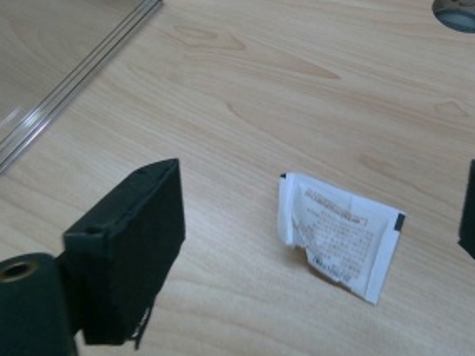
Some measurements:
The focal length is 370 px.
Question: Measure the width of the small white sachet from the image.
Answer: 5.7 cm

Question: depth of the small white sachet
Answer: 17.2 cm

